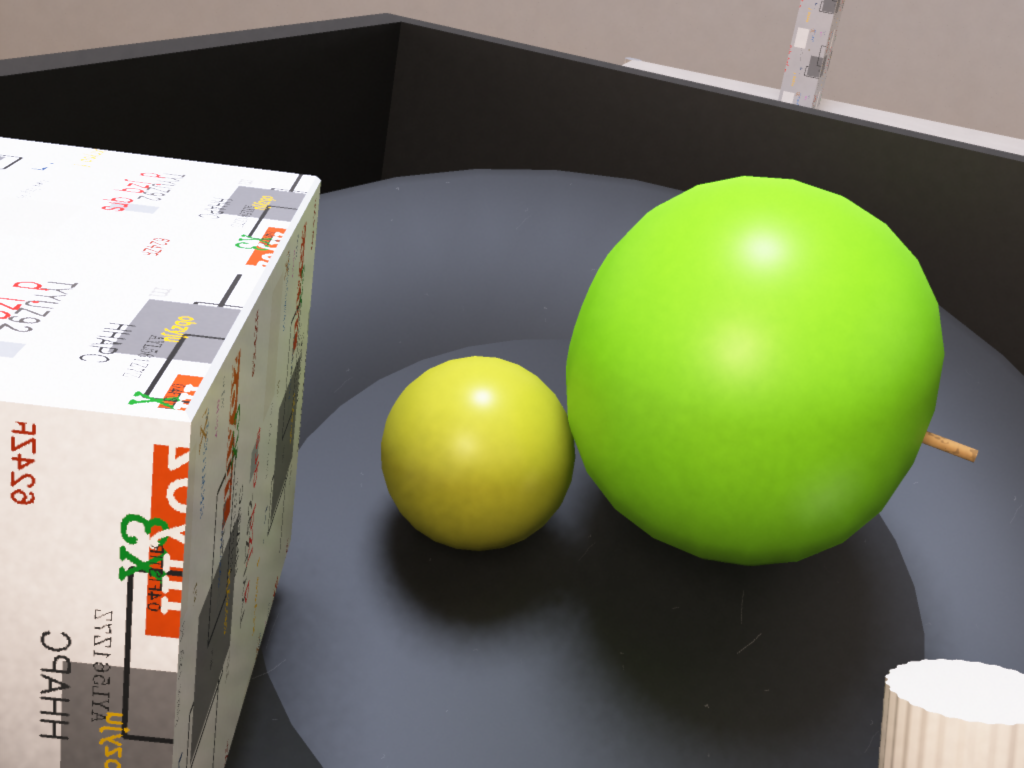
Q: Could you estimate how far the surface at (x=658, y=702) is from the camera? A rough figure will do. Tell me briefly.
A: It's 28 centimetres away.
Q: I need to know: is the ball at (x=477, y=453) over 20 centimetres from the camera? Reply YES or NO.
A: YES.
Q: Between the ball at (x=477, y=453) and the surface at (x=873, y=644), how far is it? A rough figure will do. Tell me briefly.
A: That's roughly 9 centimetres.
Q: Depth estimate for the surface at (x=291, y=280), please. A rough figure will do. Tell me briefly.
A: Depth: 22 centimetres.
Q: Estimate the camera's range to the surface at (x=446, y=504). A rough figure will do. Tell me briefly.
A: 27 centimetres or so.
